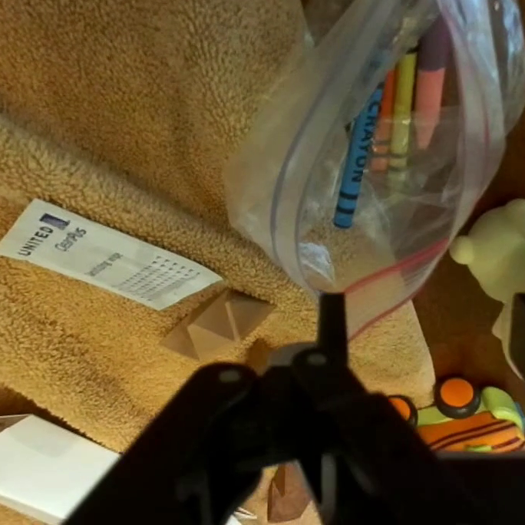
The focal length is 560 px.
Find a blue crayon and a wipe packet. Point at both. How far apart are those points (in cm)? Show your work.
Blue crayon: pixel (360, 160), depth ≈ 22.4 cm
Wipe packet: pixel (104, 257), depth ≈ 23.7 cm
Gap in the image plane ≈ 11.4 cm
Depth gap = 23.7 − 22.4 = 1.3 cm
Straight-line distance = √(gap in the image plane² + depth gap²) = √(11.4² + 1.3²) = 11.5 cm
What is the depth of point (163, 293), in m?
0.267
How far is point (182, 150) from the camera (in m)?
0.229
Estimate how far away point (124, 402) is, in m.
0.317
